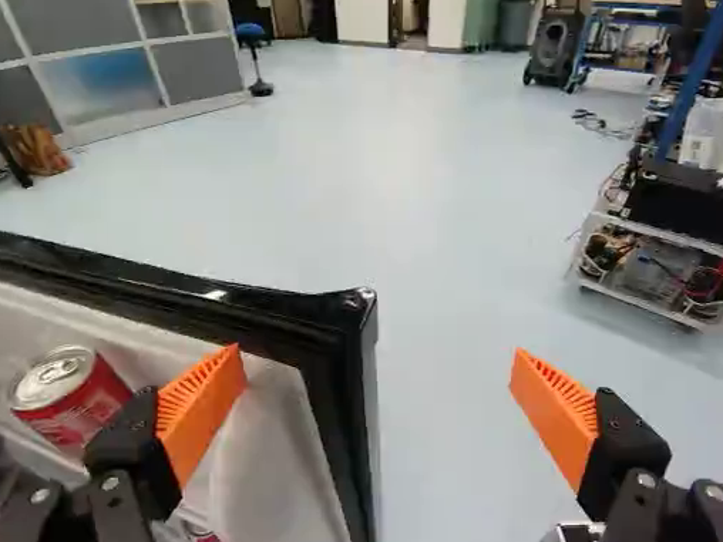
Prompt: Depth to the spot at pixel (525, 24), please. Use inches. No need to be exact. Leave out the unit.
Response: 220

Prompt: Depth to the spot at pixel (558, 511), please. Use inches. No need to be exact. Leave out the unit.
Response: 28

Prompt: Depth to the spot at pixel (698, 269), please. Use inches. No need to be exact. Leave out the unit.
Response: 40

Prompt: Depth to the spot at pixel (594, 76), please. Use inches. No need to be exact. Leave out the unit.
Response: 177

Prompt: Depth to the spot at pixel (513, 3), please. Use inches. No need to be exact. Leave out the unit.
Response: 217

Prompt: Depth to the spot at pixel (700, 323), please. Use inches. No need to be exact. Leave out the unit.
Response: 40

